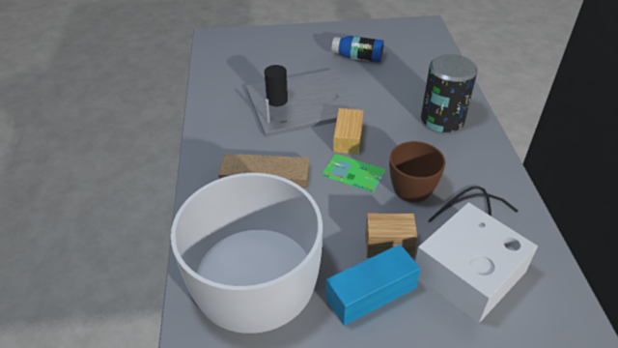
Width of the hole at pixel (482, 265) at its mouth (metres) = 0.029
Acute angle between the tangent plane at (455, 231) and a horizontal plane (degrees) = 0
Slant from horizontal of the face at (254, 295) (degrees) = 90
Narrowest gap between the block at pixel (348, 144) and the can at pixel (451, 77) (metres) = 0.101
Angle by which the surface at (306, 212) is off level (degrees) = 89
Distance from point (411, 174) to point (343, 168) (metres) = 0.105
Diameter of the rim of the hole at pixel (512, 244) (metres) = 0.021
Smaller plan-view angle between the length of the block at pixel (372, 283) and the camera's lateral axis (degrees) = 29
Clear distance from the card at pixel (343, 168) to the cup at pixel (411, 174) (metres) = 0.021
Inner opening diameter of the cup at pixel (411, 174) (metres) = 0.072
